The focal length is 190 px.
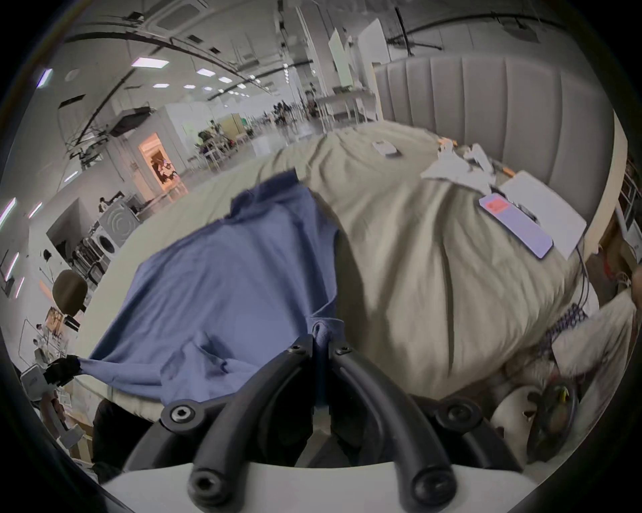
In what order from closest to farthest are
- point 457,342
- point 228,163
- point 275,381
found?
point 275,381
point 457,342
point 228,163

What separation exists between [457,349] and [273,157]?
3.083 feet

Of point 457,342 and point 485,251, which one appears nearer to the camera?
point 457,342

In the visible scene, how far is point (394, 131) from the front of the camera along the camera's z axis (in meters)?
0.659

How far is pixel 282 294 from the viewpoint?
21.5 centimetres

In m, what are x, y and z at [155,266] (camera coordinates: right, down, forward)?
(-0.460, 0.026, 0.396)

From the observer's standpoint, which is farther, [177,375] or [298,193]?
[298,193]

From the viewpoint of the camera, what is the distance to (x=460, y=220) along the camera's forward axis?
25.6 cm

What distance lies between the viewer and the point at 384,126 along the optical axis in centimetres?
75.6

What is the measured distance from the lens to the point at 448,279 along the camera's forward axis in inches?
7.75

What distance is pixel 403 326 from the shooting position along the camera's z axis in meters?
0.179

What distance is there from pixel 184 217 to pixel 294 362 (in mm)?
780

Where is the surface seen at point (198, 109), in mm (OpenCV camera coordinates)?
(-4448, -5333, 4502)

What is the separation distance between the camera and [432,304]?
180 mm

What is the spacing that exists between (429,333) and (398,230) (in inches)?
6.38

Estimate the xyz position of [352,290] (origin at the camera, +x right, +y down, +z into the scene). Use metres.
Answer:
(0.038, 0.041, 0.227)

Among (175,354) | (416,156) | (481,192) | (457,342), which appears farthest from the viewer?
(416,156)

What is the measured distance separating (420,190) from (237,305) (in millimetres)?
381

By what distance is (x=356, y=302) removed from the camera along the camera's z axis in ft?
0.700

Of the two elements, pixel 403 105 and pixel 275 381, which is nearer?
pixel 275 381

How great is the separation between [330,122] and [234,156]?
2708 millimetres

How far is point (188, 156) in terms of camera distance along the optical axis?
5084 mm

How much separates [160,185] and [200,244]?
8120 mm
